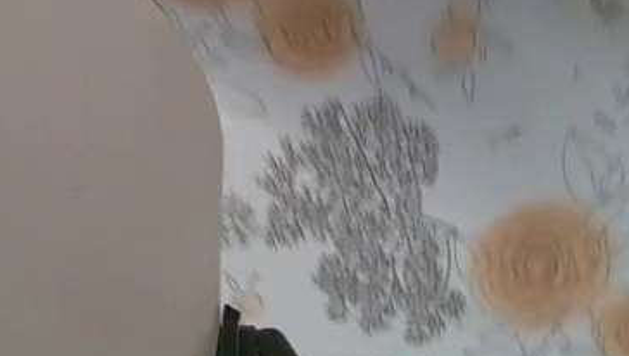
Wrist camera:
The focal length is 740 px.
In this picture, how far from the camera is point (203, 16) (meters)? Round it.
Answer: about 0.22 meters
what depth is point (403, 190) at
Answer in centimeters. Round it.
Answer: about 24 centimeters
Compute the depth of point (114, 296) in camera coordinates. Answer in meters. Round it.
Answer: about 0.08 meters
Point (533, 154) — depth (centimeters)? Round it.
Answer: about 24 centimeters
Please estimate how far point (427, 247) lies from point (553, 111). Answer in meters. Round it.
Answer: about 0.06 meters
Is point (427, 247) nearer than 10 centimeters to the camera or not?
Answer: no
